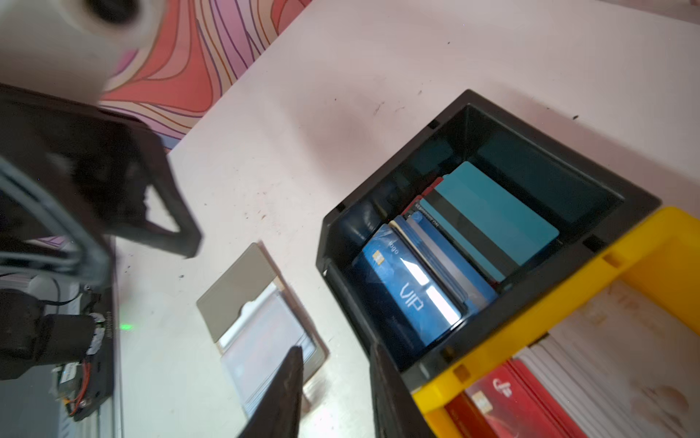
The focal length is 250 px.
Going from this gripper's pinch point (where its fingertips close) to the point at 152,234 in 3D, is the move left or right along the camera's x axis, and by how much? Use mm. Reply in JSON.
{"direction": "left", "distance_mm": 108}

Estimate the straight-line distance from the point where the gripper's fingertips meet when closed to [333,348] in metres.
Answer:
0.156

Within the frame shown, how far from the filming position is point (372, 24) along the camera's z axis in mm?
370

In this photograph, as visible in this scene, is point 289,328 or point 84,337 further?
point 84,337

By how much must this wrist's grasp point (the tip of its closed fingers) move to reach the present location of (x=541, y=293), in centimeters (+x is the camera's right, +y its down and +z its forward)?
(10.5, -1.5, 2.9)

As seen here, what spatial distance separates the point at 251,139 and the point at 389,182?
29.4 centimetres

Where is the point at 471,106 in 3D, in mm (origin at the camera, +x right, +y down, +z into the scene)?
(95, -74, 173)

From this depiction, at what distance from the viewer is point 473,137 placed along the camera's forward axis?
19.4cm

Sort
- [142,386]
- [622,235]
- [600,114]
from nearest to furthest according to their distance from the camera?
[622,235], [600,114], [142,386]

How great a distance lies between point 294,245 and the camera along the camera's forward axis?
0.296 metres

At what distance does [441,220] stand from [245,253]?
0.235m

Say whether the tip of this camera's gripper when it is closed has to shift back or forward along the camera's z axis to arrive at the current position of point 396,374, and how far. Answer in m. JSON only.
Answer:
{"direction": "back", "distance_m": 0.019}

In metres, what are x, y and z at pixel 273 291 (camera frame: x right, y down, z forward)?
(-0.071, 0.078, 0.277)

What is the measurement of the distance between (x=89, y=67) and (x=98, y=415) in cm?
43.8

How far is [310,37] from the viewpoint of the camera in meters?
0.430

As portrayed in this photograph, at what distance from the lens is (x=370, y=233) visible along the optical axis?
228 millimetres

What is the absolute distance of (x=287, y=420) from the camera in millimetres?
65

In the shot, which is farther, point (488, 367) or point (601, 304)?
point (601, 304)

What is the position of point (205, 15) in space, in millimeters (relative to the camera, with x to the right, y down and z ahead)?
(-242, -352, 452)

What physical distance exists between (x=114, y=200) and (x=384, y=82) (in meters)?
0.305

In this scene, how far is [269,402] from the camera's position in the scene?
6.6 cm

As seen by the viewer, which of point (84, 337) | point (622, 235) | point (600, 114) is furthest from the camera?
point (84, 337)

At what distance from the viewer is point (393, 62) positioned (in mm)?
327

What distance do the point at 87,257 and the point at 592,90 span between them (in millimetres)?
364

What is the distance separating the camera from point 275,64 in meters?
0.447

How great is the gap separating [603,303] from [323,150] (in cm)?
28.8

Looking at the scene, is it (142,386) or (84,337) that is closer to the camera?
(142,386)
